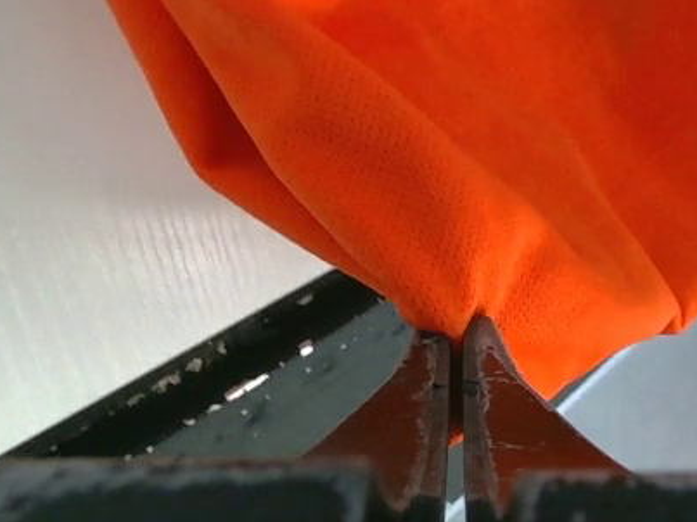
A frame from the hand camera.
The depth of the point at x=223, y=156 is 6.6 inches.
The z-distance from the camera to the point at x=326, y=80 is 5.5 inches.
From the camera's viewpoint, the farther of the point at x=640, y=462 and the point at x=497, y=38 is the point at x=640, y=462.
Taking depth into account, the point at x=137, y=99 and the point at x=326, y=80 are 3.1 inches apart.
The point at x=606, y=324 and the point at x=445, y=159 are 2.5 inches apart.
